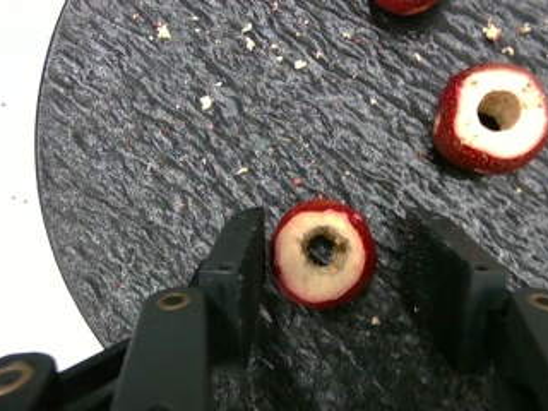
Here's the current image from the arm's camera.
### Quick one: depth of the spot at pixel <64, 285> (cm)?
14.8 centimeters

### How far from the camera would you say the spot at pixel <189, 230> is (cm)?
12.7 centimeters

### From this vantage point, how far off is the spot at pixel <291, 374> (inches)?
4.4 inches

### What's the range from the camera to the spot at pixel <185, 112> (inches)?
5.2 inches

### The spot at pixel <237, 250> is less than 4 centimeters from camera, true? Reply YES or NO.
NO

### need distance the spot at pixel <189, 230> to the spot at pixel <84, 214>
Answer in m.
0.034 meters

